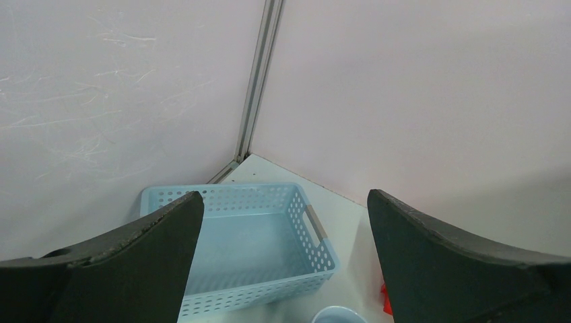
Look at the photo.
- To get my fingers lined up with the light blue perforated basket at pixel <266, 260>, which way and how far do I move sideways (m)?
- Left: 0.037m
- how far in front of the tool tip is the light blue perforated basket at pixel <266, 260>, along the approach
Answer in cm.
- 12.7cm
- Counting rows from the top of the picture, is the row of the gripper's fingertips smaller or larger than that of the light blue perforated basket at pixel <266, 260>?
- Smaller
